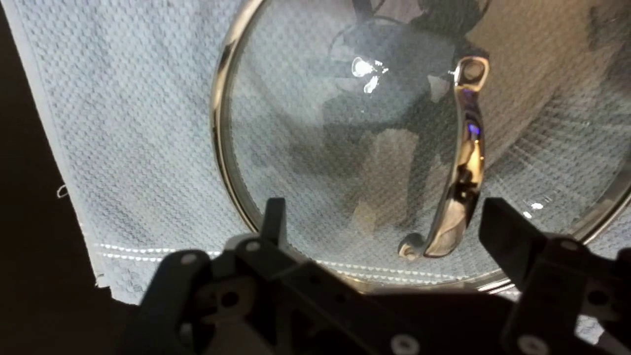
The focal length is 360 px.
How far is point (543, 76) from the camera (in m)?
0.192
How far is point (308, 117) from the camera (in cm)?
21.2
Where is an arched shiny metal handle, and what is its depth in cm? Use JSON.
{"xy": [459, 200], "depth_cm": 15.5}
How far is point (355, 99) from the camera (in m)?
0.204
